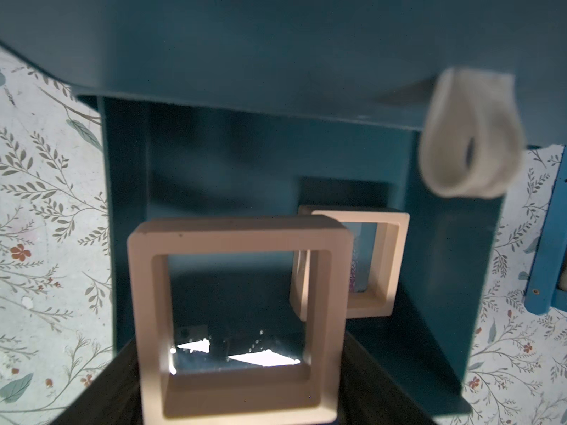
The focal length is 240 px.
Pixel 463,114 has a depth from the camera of 53 mm.
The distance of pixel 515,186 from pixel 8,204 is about 522 mm.
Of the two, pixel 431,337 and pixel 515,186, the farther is pixel 515,186.
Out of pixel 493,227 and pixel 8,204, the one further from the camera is pixel 8,204.
